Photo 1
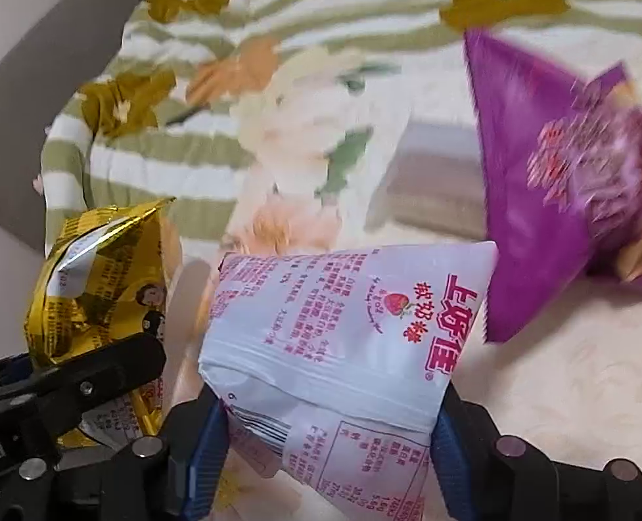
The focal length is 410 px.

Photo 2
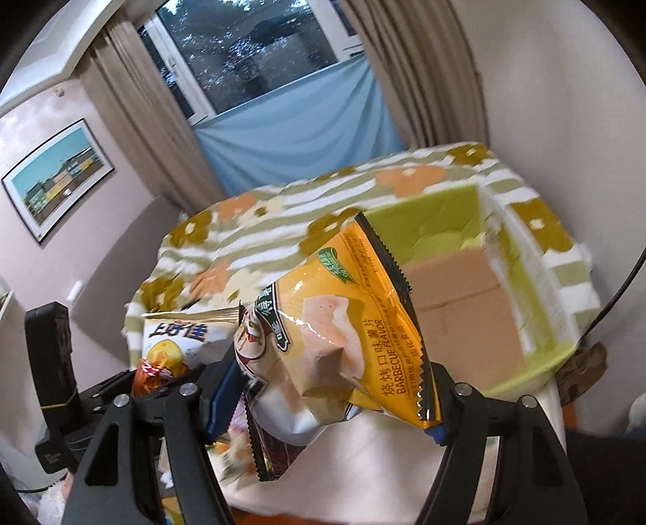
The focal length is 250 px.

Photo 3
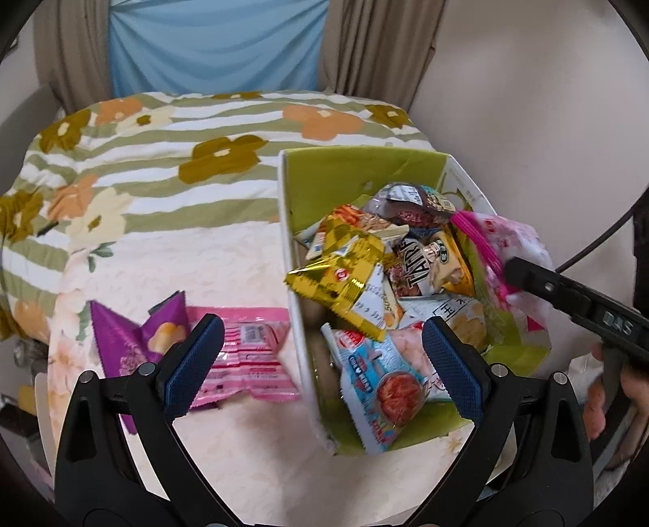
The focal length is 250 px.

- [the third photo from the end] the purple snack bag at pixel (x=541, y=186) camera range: 14.5 cm
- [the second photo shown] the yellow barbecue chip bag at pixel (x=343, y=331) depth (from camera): 8.5 cm
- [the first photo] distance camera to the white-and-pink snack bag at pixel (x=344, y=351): 9.3 cm
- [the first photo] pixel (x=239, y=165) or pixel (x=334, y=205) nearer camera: Pixel (x=334, y=205)
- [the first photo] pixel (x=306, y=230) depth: 28.1 cm
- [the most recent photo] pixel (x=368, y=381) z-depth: 15.8 cm
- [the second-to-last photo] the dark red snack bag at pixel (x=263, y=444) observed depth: 8.8 cm
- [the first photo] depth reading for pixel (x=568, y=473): 6.5 cm
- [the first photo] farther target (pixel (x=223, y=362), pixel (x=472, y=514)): Pixel (x=223, y=362)
